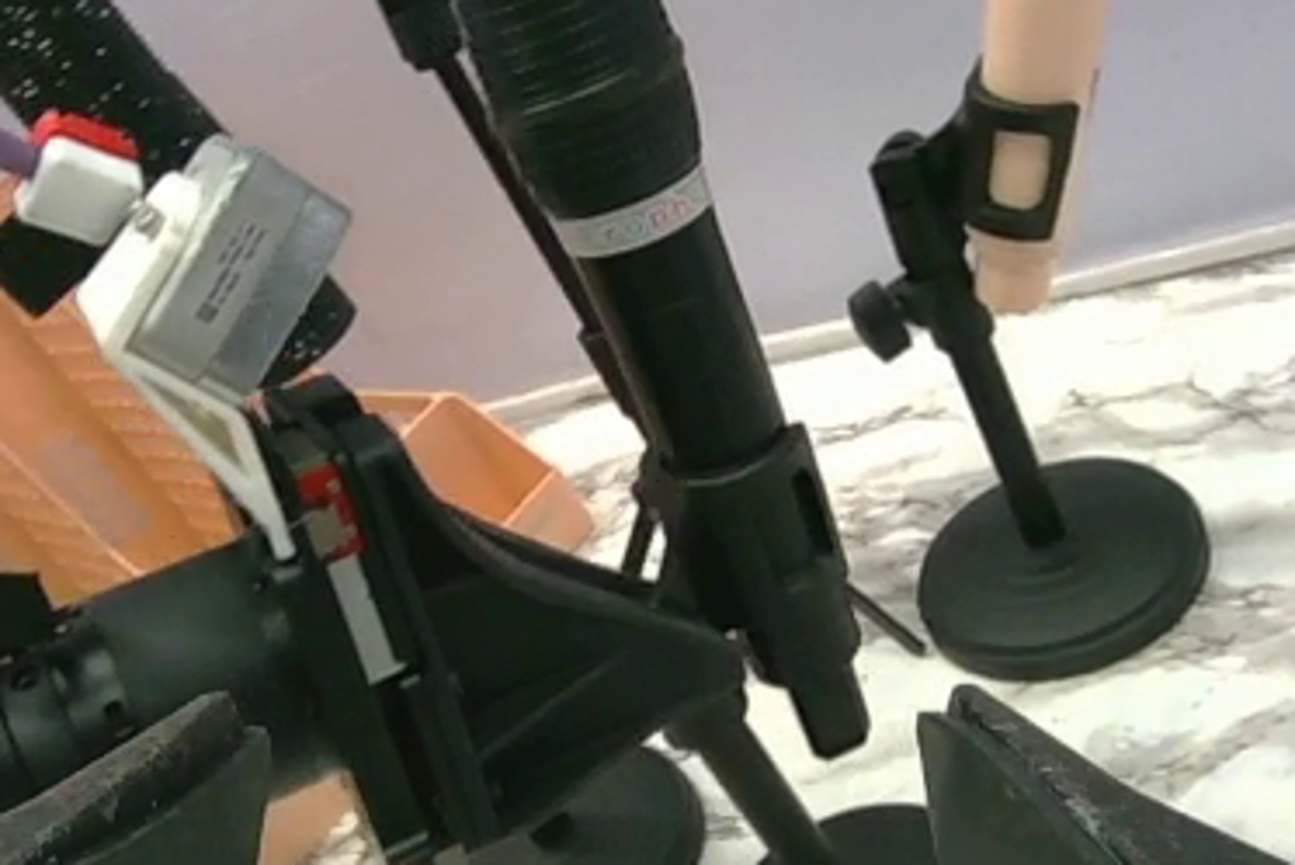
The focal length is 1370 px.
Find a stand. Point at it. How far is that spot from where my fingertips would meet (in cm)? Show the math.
Where the fingertips would meet: pixel (589, 724), depth ≈ 14.9 cm
Stand: pixel (1074, 561), depth ≈ 51.5 cm
Forward = object depth − fingertip depth = 51.5 − 14.9 = 36.6 cm
Right of the fingertips ≈ 16.9 cm
Down from the fingertips ≈ -1.3 cm
Straight-line distance = √(forward² + right² + down²) = √(36.6² + 16.9² + (-1.3)²) = 40.3 cm
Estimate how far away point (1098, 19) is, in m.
0.383
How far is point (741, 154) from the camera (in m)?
0.738
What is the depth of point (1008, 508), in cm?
55.5
